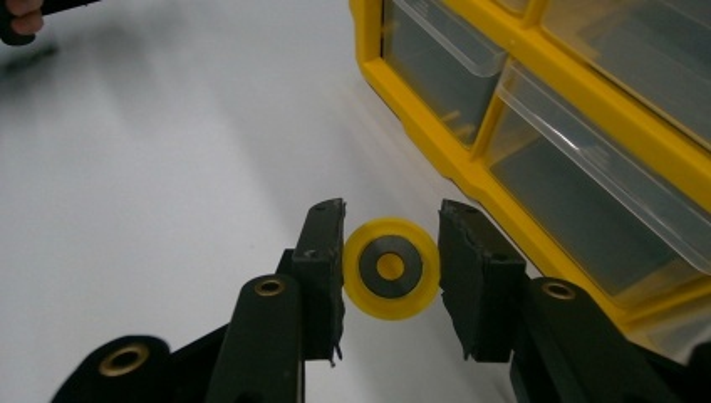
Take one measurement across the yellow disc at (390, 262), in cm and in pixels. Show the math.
Physical span ≈ 2.4 cm
Edge pixels: (390, 219), (390, 319)
Span in pixels = 319 − 219 = 100 px
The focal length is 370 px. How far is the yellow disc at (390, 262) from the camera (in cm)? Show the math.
Distance = focal length × physical span / span in pixels = 370 × 2.4 / 100 = 8.9 cm
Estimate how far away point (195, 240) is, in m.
0.25
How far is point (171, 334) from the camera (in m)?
0.21
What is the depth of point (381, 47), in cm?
29.0
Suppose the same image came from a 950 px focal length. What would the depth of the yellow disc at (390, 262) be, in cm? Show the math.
Distance = focal length × physical span / span in pixels = 950 × 2.4 / 100 = 22.8 cm
